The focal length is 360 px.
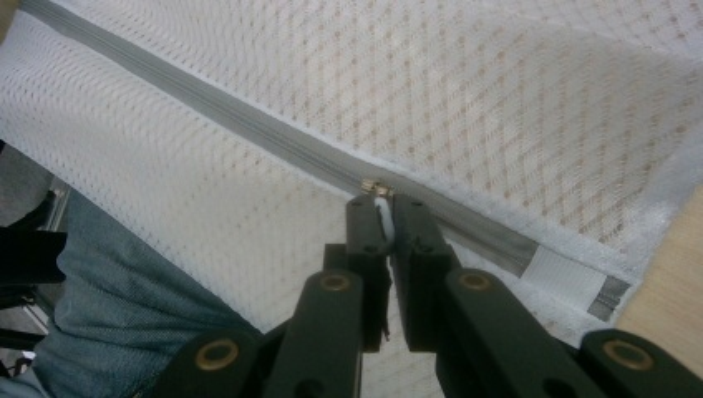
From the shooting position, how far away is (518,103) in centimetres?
14.0

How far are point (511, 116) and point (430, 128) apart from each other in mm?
32

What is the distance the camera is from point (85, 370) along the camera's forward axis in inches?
10.06

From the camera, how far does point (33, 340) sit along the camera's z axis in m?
1.135

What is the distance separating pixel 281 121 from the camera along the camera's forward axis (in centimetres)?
17.8

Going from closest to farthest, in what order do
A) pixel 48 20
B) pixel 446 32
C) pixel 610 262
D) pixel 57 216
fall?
1. pixel 610 262
2. pixel 446 32
3. pixel 48 20
4. pixel 57 216

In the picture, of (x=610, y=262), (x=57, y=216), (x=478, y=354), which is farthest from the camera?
(x=57, y=216)

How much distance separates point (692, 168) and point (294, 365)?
0.477ft

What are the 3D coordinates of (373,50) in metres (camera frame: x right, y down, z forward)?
(0.010, -0.066, 0.162)

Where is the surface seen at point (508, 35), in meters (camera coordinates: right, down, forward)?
(0.062, -0.064, 0.142)

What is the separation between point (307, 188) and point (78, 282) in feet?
0.761

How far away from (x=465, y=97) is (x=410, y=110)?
23mm

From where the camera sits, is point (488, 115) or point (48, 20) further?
point (48, 20)

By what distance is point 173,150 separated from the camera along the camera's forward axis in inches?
7.65

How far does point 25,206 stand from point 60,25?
131.8 cm

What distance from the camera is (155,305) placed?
26.4 cm

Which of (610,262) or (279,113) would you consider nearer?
(610,262)

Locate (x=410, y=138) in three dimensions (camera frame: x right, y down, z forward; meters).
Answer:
(0.026, -0.026, 0.155)

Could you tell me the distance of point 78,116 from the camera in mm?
220

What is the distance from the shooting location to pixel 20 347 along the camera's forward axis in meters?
1.120

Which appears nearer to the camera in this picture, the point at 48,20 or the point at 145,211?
the point at 145,211

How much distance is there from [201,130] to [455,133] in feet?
0.425

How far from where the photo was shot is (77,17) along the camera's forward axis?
0.769 ft
